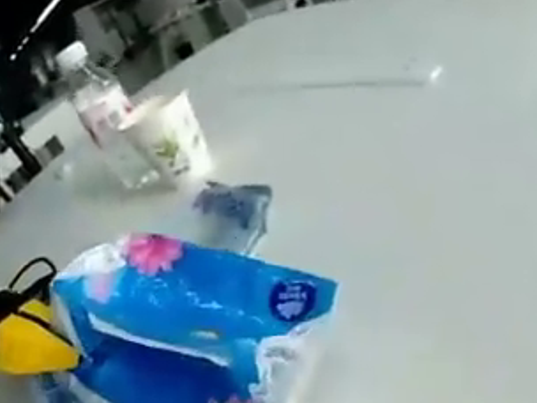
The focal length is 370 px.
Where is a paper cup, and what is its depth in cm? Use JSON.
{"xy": [163, 129], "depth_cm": 31.3}
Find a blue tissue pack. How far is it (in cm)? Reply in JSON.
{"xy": [188, 329], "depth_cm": 16.3}
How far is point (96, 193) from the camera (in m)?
0.449
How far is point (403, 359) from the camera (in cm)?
15.5
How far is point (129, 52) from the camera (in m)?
4.366
